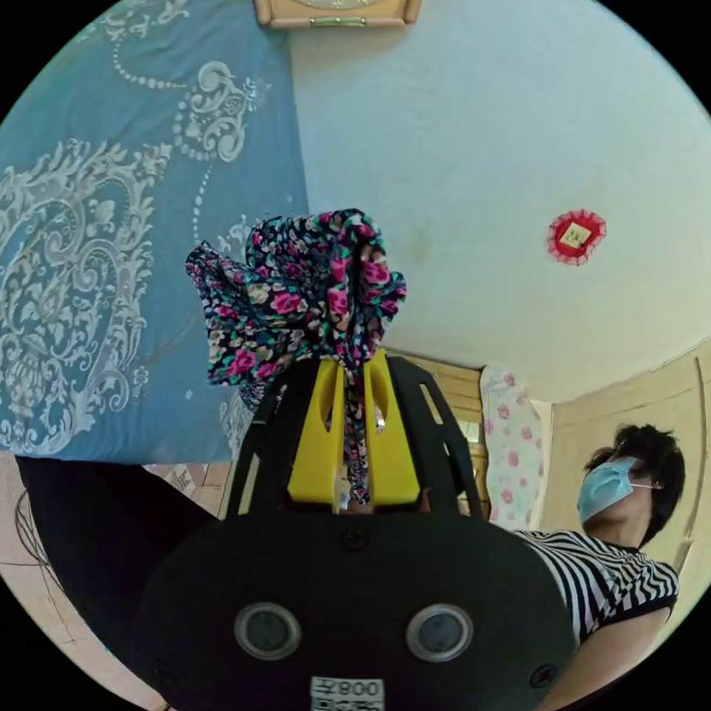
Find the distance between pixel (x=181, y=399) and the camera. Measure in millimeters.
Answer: 500 mm, roughly.
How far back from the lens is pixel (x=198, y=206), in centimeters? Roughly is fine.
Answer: Depth: 42 cm.
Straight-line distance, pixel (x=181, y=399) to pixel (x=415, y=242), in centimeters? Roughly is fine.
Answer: Just about 122 cm.
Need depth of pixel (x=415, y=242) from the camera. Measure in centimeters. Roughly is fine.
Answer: Pixel (x=415, y=242) sits about 116 cm away.
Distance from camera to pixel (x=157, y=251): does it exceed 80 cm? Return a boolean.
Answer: false
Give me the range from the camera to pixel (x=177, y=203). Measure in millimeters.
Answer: It's 360 mm away.
